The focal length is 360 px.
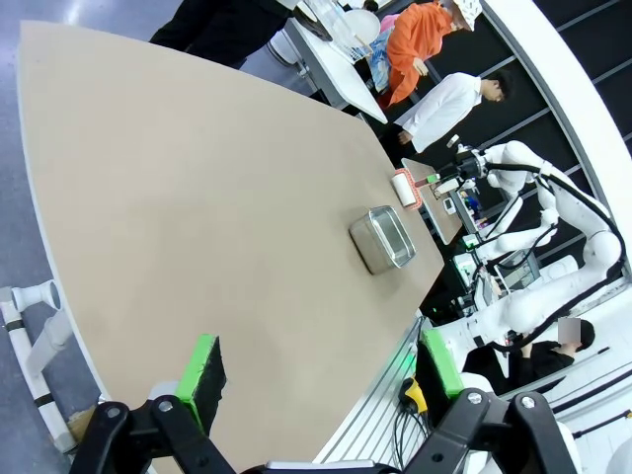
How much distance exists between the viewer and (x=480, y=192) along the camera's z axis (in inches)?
183.97

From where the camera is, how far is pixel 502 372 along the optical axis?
1945 millimetres

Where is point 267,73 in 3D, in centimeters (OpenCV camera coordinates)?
(-42.4, -149.5, 291.3)

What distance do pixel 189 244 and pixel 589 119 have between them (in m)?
4.66

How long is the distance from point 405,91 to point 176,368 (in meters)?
2.17

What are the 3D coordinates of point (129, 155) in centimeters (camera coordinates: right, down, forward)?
(-19.5, -9.2, 33.6)

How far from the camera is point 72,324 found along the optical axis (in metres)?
0.22

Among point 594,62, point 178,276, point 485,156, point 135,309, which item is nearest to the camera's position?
point 135,309

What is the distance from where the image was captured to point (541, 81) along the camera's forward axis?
3.42 meters

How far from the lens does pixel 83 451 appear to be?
72mm

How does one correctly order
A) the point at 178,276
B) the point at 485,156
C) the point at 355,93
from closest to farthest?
the point at 178,276, the point at 485,156, the point at 355,93

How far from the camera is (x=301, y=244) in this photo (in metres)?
0.53

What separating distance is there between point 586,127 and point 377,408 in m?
4.33

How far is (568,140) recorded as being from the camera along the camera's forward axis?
11.869ft

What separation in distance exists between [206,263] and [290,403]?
175 millimetres

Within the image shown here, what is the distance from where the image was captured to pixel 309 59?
4.412ft

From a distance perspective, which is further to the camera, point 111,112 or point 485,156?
point 485,156

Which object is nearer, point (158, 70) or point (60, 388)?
point (158, 70)

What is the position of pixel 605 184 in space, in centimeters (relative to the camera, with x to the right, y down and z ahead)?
(350.0, -70.6, 326.7)

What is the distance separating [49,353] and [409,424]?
2.931 ft

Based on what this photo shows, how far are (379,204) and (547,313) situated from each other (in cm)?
58.3

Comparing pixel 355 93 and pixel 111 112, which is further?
pixel 355 93

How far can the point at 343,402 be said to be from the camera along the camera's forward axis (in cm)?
42.9
